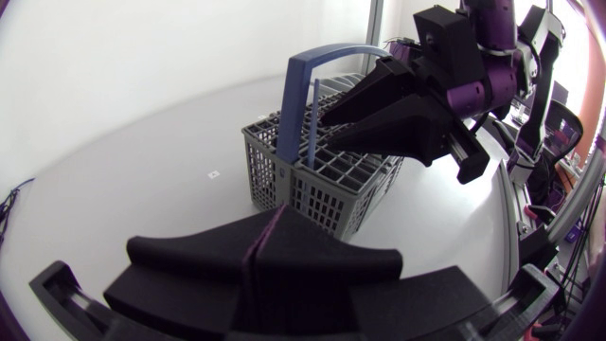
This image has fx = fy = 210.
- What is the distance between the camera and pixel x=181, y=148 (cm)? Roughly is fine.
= 40
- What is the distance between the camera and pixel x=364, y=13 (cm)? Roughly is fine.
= 118
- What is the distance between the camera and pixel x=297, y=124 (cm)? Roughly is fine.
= 17
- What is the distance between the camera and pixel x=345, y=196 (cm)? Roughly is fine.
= 16
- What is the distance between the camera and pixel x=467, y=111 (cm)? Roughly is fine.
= 13
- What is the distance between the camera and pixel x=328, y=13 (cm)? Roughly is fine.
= 94
